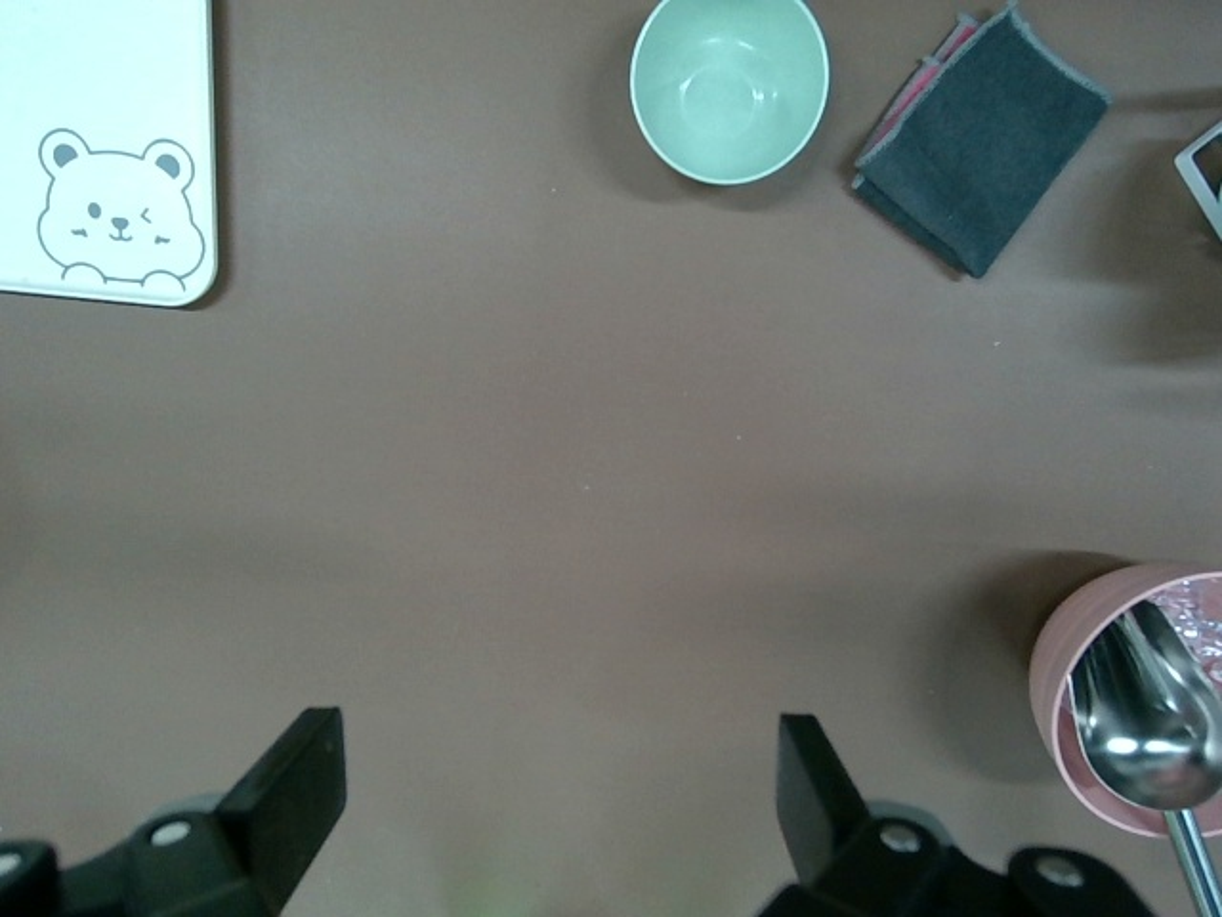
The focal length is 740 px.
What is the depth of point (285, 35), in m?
0.49
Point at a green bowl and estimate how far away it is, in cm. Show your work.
Location: (728, 71)
Endpoints: (631, 92), (827, 92)
Size in pixels = 827 − 631 = 196 px
True size ≈ 12.1 cm
Depth = focal length × true size / size in pixels = 740 × 12.1 / 196 = 45.7 cm
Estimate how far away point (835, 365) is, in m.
0.53
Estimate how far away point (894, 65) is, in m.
0.49
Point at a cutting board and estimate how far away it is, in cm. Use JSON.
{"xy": [107, 157], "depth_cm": 50.1}
